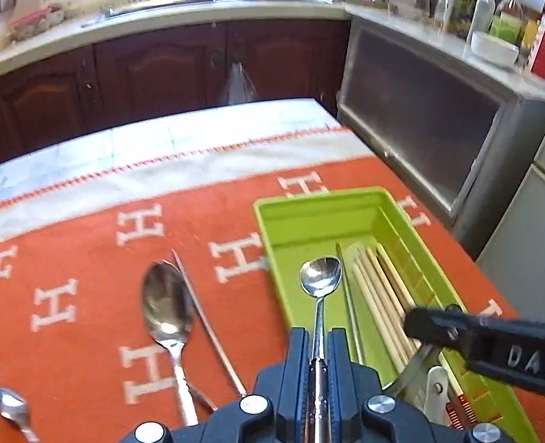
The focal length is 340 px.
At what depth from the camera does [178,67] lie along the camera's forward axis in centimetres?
88.4

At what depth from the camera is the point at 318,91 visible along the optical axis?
43.06 inches

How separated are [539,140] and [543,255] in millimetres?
242

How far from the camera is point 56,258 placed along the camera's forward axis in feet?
0.95

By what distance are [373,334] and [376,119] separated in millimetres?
810

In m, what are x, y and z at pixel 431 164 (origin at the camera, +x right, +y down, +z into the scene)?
(0.377, -0.142, 0.752)

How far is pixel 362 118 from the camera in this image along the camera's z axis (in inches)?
39.08

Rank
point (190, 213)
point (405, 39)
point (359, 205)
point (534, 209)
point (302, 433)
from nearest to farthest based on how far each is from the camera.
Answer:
point (302, 433) < point (359, 205) < point (190, 213) < point (534, 209) < point (405, 39)

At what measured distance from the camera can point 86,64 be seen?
765mm

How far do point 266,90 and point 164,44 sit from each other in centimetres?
35.8

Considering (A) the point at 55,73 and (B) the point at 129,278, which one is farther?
(A) the point at 55,73

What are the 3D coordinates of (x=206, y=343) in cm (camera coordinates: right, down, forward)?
(-5.0, 8.8, 23.8)

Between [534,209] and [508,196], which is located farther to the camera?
[508,196]

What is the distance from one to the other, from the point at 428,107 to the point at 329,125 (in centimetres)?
37.5

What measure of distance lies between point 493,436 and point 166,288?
23.1 cm

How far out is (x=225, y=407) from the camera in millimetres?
78

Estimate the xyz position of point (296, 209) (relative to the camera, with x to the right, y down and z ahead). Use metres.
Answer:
(0.021, -0.010, 0.290)

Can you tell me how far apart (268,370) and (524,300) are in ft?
2.27

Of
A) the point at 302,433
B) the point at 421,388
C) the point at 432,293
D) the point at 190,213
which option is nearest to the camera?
the point at 302,433

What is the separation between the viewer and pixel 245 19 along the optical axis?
2.809ft

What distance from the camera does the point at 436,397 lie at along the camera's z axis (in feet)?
0.56

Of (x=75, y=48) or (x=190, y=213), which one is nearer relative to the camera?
(x=190, y=213)

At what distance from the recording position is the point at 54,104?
0.79 meters
